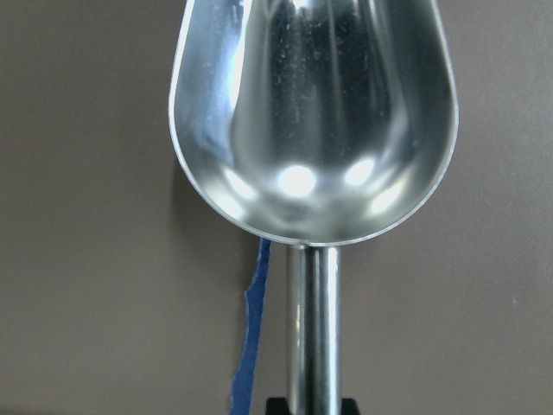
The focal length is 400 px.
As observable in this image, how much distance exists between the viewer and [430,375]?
192 millimetres

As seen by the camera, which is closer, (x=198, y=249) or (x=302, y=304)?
(x=302, y=304)

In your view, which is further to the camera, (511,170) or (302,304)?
(511,170)

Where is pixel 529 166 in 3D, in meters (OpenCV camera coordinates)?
(0.117, -0.018, 0.185)

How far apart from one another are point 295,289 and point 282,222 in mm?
24

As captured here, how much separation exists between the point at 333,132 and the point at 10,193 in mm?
152

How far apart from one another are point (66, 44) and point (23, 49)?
0.065ft

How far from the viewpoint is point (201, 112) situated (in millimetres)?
143

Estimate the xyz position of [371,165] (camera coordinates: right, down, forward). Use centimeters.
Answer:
(3.5, -1.5, 15.0)

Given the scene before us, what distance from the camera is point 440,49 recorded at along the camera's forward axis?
153mm

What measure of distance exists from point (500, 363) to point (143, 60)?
22.1cm

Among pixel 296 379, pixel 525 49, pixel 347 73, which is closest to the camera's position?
pixel 296 379

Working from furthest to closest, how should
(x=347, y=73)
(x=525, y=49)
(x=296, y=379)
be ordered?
(x=525, y=49) > (x=347, y=73) > (x=296, y=379)

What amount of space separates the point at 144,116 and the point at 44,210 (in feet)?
0.21

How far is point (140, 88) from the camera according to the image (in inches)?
7.22

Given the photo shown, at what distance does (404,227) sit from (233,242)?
0.265 feet

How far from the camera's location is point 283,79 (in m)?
0.16

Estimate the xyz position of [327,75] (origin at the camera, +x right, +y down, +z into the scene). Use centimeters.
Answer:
(1.9, -5.1, 15.7)

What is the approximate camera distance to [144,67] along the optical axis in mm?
183

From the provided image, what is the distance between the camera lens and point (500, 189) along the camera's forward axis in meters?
0.19

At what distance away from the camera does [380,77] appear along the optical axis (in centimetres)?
15.6

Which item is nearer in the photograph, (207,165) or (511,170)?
(207,165)

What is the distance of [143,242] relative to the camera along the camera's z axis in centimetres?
18.9
